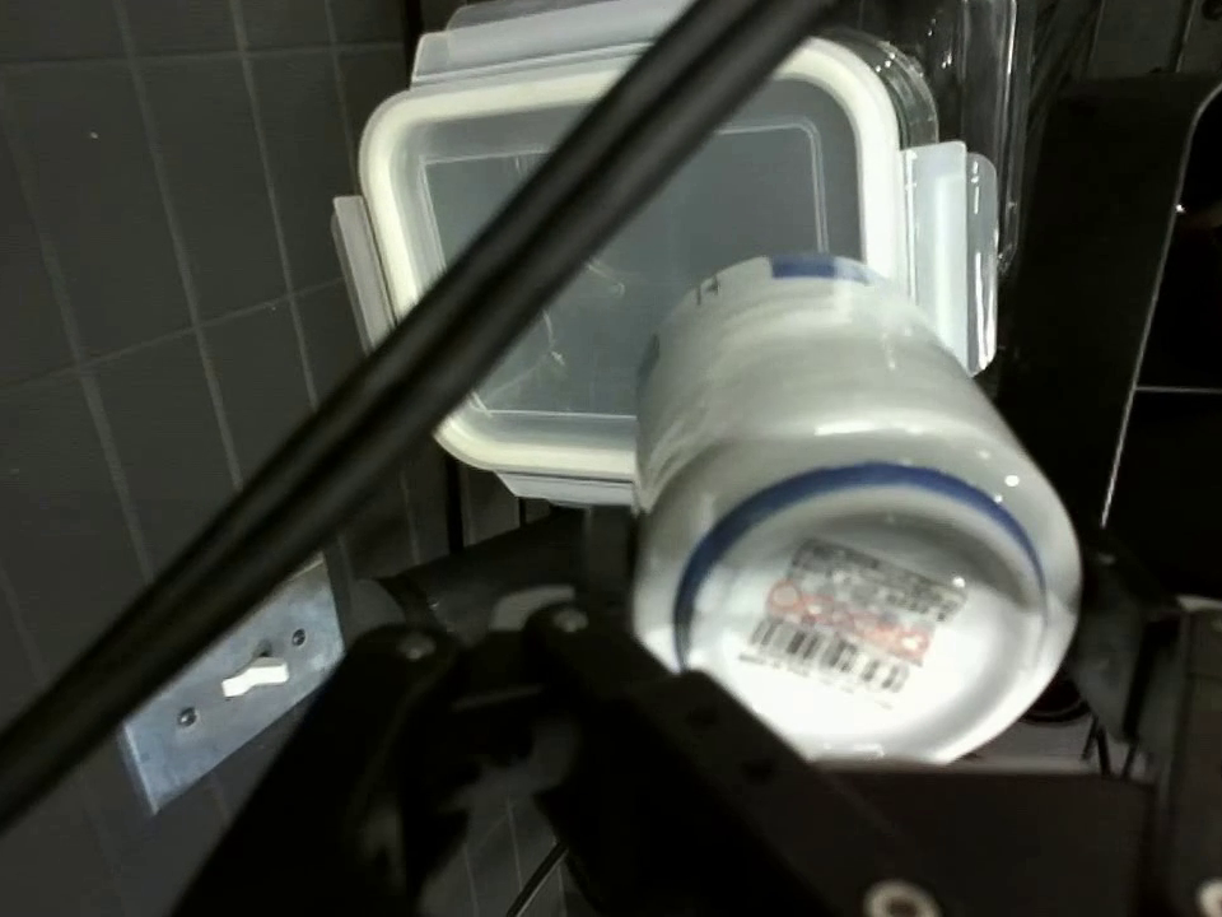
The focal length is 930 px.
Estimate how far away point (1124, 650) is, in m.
0.133
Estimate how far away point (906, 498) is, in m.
0.132
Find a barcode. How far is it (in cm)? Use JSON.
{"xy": [787, 641], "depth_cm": 14.4}
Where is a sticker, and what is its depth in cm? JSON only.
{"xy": [854, 613], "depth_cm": 14.2}
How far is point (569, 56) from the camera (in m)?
0.279
